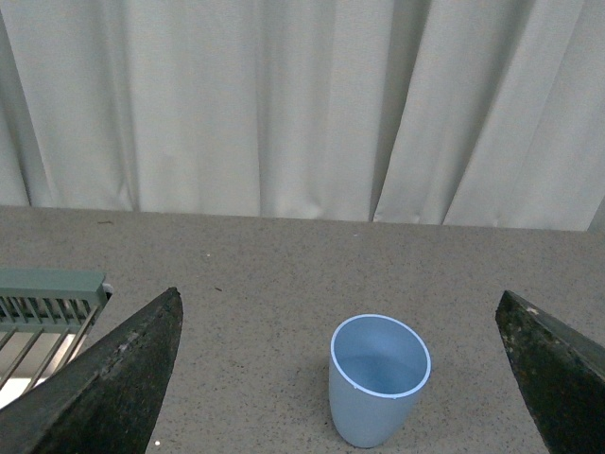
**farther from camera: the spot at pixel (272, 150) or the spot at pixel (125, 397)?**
spot at pixel (272, 150)

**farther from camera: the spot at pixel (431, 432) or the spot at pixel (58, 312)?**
spot at pixel (58, 312)

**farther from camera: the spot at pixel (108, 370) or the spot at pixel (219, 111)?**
spot at pixel (219, 111)

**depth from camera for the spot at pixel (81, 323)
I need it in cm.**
48.2

